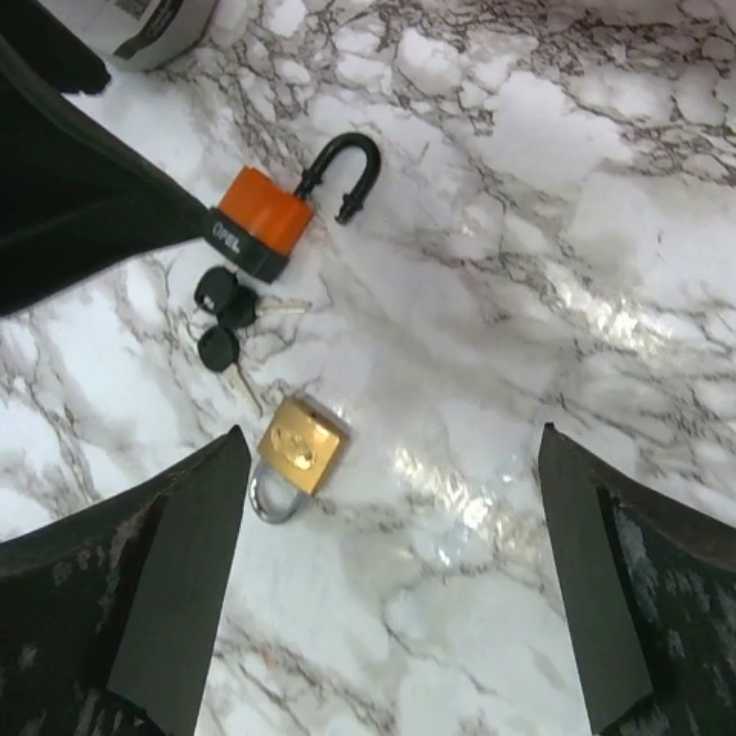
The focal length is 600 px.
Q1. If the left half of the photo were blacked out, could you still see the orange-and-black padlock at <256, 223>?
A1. no

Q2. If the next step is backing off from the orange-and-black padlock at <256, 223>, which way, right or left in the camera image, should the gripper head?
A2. right

